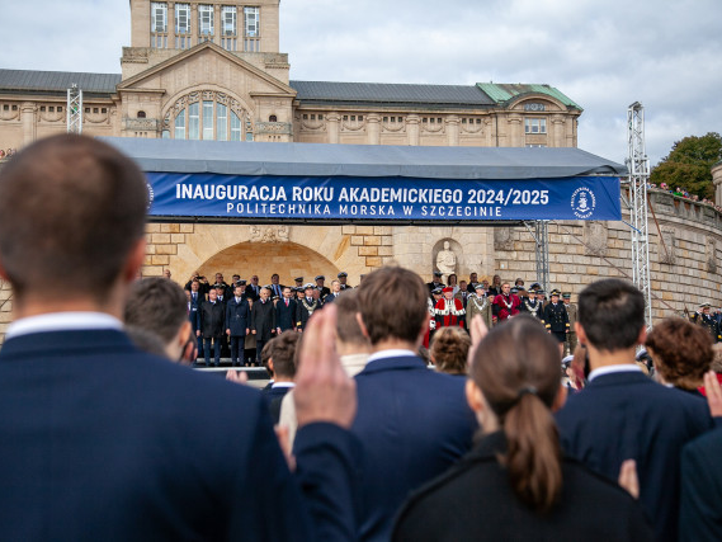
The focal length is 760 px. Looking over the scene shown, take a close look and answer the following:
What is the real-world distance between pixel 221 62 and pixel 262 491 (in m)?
33.4

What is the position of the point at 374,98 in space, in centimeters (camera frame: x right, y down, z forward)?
(69, -854, 3758)

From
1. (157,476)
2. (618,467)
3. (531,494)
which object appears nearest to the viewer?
(157,476)

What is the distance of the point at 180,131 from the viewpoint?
32.2 meters

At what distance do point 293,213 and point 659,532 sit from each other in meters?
11.4

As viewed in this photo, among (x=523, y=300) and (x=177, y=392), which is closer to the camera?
(x=177, y=392)

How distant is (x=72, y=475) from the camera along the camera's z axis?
4.37 ft

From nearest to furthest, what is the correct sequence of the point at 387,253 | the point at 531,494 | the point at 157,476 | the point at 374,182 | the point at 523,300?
the point at 157,476 < the point at 531,494 < the point at 374,182 < the point at 523,300 < the point at 387,253

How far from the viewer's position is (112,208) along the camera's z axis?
1443mm

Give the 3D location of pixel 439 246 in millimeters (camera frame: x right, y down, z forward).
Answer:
(2523, -774, 24392)

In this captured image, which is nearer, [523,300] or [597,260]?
[523,300]

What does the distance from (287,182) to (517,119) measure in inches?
1016

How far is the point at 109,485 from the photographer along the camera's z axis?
1.32m

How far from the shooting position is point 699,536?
2.38m

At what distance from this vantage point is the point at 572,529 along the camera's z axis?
1.87m

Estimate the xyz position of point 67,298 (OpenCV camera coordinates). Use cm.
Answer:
(-57, 5, 147)

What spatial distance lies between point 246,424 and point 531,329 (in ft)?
3.62

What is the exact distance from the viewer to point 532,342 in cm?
216

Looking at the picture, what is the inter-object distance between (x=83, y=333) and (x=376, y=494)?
144 centimetres

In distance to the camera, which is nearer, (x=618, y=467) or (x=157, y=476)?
(x=157, y=476)

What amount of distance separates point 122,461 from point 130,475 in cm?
3

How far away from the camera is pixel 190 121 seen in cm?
3235

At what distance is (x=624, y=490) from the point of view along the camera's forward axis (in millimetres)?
1950
